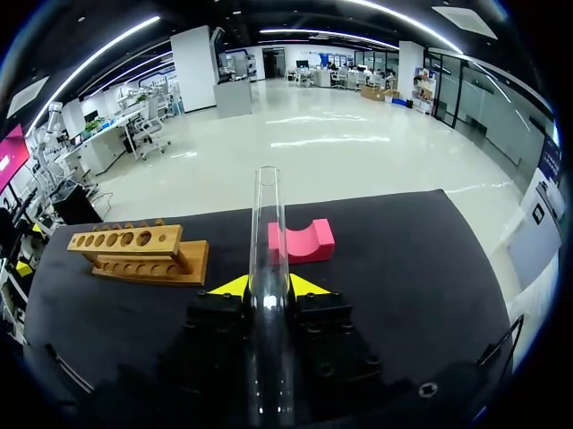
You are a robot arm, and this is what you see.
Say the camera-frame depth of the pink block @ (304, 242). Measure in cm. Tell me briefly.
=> The pink block @ (304, 242) sits 23.5 centimetres from the camera.
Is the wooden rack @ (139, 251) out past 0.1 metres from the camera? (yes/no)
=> Yes
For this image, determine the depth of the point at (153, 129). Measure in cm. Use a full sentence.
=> The point at (153, 129) lies at roughly 231.5 centimetres from the camera.
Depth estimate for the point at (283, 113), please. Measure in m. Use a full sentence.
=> From the lens, the point at (283, 113) is about 3.257 metres away.
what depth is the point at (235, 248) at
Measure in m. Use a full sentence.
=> From where the picture was taken, the point at (235, 248) is about 0.259 metres away.
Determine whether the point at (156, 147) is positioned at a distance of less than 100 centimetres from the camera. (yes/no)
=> No
